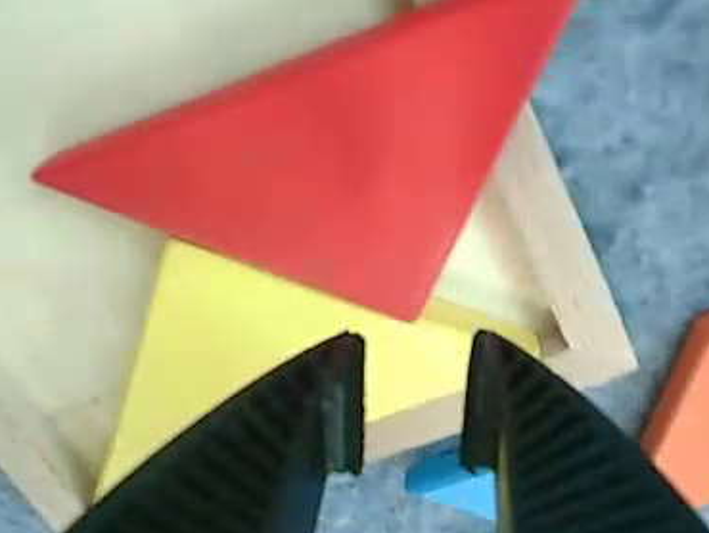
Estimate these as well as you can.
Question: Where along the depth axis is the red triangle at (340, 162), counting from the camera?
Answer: Looks like 13.5 centimetres.

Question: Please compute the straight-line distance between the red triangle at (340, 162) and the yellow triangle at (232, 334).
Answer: 4.1 centimetres

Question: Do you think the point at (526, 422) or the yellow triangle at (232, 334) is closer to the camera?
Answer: The point at (526, 422) is closer.

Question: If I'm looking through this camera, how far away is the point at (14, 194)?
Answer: Somewhere near 15.8 centimetres.

